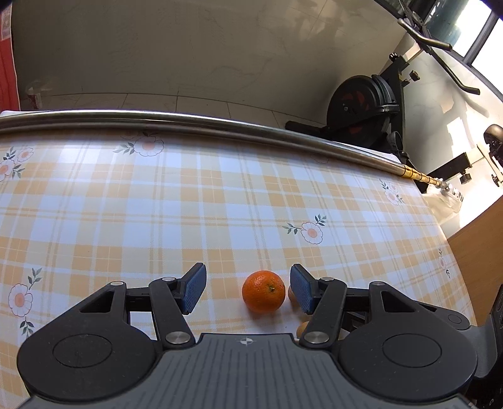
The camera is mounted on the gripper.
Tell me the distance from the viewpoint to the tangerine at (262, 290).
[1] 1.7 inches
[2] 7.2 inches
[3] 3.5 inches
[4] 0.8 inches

2

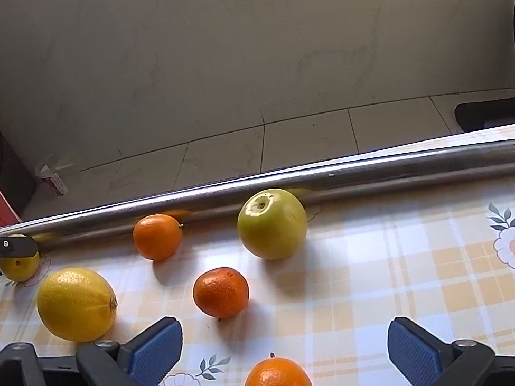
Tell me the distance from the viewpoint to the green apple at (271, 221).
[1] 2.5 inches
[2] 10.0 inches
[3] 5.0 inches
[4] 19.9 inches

2

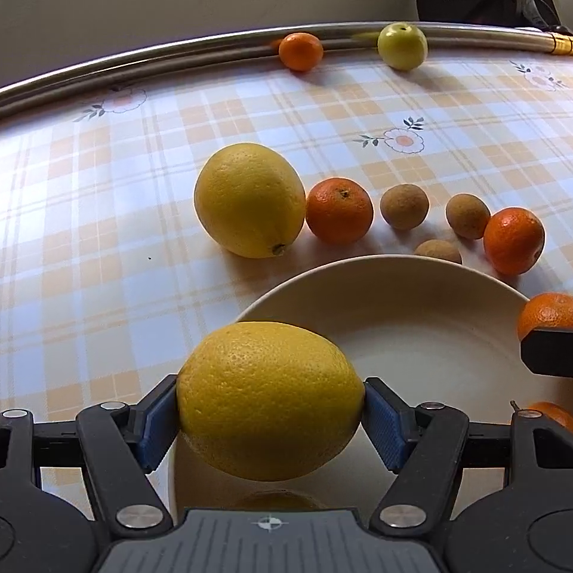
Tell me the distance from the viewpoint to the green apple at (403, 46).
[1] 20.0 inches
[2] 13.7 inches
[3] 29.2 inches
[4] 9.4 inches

2

